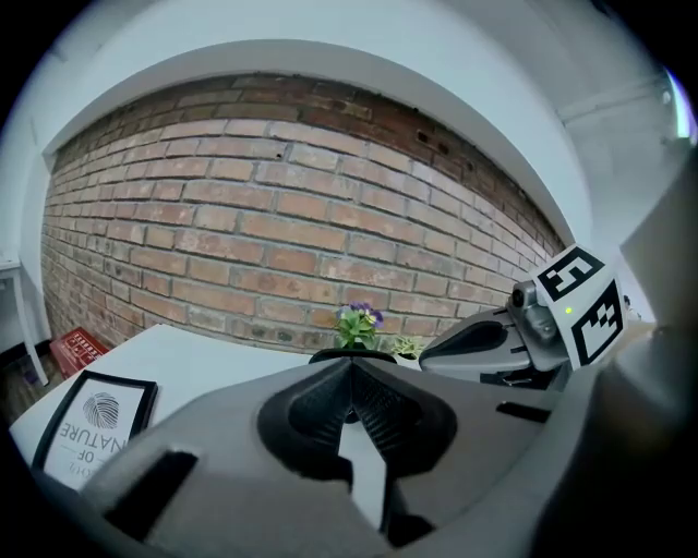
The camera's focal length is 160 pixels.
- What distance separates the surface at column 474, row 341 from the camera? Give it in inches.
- 6.0 inches.
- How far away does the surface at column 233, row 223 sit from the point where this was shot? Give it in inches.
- 12.0 inches.
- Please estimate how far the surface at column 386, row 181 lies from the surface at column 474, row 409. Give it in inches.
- 16.8 inches.
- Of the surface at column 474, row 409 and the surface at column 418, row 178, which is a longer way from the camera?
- The surface at column 418, row 178.
